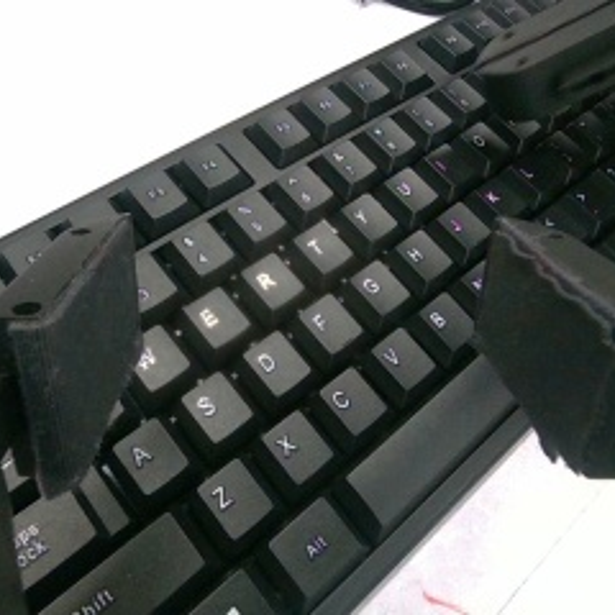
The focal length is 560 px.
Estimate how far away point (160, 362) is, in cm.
13.6
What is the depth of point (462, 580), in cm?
14.2
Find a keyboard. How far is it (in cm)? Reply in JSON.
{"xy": [319, 416], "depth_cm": 14.0}
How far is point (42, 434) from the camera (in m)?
0.08
